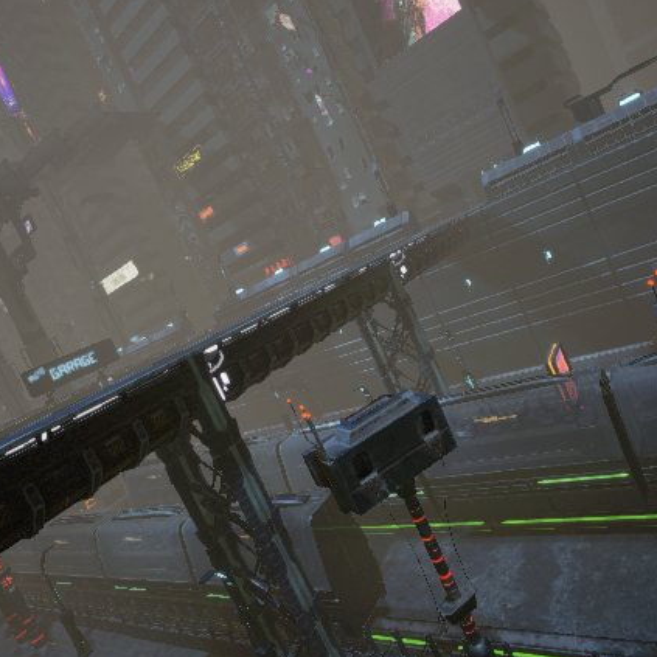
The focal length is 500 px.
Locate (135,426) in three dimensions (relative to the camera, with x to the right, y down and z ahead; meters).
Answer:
(-4.64, 2.34, 11.86)

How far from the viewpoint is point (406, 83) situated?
1764 inches

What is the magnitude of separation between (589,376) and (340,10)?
41.3 meters

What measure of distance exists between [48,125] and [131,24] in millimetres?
22447

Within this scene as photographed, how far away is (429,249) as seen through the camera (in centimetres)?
2945

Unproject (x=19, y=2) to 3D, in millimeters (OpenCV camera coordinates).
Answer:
(-44070, -46532, 68228)

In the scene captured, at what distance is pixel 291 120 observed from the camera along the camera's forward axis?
53.7 metres

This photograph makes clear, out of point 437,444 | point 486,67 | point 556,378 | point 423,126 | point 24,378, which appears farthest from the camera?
point 423,126

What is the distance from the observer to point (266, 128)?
55496mm

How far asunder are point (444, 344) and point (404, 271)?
1503 centimetres

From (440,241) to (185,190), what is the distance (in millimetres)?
43663

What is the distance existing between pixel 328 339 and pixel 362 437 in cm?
3525

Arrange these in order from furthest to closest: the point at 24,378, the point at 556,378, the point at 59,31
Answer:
the point at 59,31 > the point at 24,378 > the point at 556,378

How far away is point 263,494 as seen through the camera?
14.9 meters

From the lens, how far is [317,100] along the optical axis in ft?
168

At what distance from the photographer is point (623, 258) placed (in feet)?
103

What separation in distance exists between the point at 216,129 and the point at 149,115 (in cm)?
1087

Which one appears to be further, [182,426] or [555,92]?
[555,92]

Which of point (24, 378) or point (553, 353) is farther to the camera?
point (24, 378)

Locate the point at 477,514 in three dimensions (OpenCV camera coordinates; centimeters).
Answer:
(649, 812, 2217)

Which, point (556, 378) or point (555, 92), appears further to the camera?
point (555, 92)

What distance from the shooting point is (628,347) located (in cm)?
3265

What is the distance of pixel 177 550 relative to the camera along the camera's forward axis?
79.3ft
